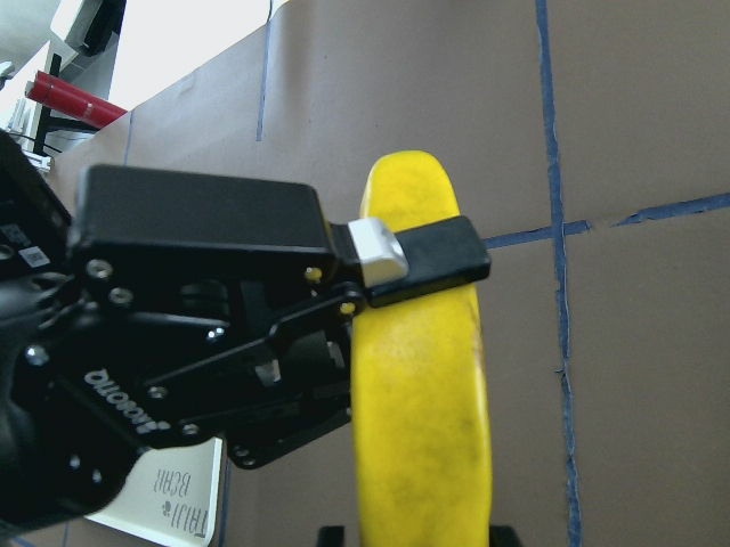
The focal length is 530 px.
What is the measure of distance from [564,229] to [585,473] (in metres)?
0.183

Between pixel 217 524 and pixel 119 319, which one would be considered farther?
pixel 217 524

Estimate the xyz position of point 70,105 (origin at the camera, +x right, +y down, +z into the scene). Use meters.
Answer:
(-0.638, -0.359, 1.133)

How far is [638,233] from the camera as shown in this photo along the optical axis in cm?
38.5

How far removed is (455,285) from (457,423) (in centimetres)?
4.1

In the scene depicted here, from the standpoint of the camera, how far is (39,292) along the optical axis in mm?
171

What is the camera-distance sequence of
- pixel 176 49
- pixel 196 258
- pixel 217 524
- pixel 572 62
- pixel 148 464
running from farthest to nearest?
pixel 176 49, pixel 148 464, pixel 217 524, pixel 572 62, pixel 196 258

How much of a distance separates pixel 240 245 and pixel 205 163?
2.338ft

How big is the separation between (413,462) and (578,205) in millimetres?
335

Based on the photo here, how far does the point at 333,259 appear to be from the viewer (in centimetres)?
14.8

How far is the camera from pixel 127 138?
1011mm

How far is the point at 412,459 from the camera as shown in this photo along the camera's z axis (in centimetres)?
14.0

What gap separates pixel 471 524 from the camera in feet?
0.441

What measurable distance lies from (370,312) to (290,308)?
2.4 centimetres

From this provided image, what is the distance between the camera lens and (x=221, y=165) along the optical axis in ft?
2.532

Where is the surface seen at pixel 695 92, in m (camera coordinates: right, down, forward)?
(0.238, -0.130, 0.381)

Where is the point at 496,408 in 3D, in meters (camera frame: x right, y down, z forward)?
(0.105, 0.110, 0.425)

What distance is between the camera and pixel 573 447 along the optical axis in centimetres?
38.2

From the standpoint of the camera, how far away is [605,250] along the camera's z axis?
397 millimetres

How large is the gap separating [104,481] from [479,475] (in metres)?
0.125

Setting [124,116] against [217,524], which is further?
[124,116]

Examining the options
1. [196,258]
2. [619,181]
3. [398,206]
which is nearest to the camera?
[196,258]

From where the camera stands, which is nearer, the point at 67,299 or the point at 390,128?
the point at 67,299
